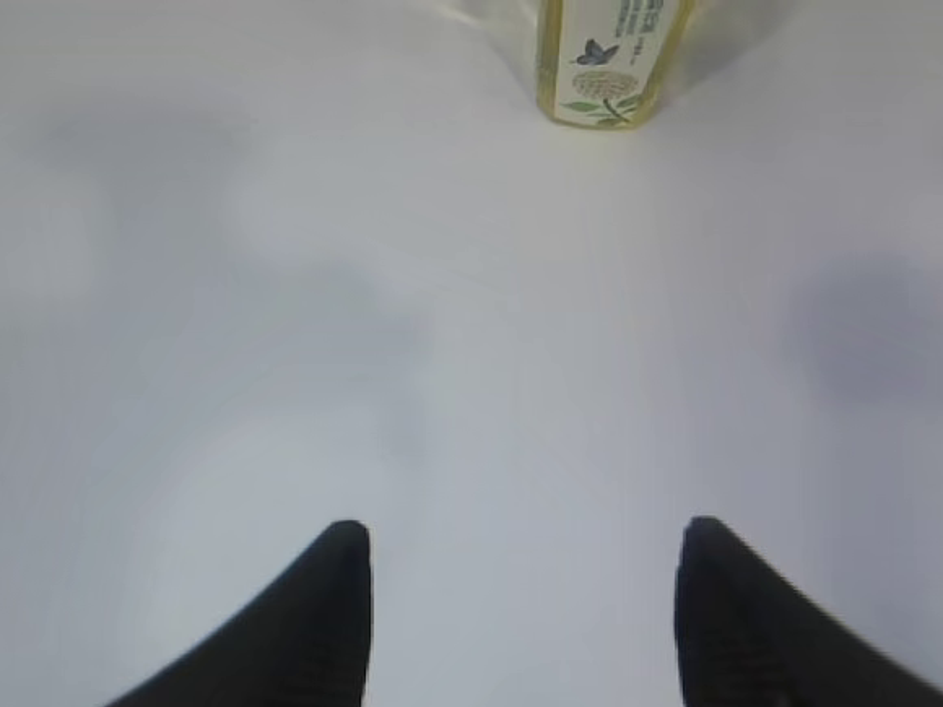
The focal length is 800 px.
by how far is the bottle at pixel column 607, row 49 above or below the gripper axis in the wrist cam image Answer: up: 75 mm
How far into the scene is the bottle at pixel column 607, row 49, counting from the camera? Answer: 327 mm
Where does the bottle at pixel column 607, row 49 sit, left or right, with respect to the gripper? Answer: right
